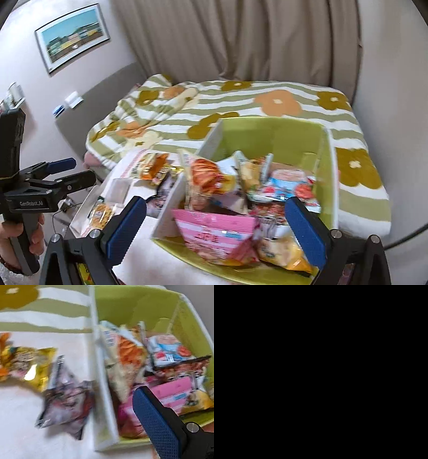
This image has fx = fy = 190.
depth diff the surface at (77, 288) - the surface at (98, 288)	397 mm
true distance the surface at (213, 382) to the white-covered table at (22, 452)	388 mm
range to the white-covered table at (22, 452)	298 mm
est. distance the surface at (76, 346) to the surface at (91, 428)	194 mm
measured depth of the surface at (91, 428)	357 mm
proximity winner the surface at (103, 452) vs the surface at (76, 346)	the surface at (103, 452)
